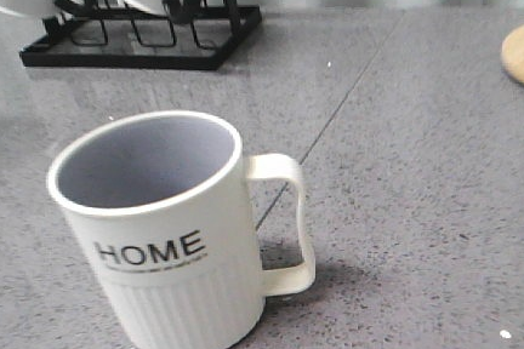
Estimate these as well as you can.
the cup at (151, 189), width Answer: 100 mm
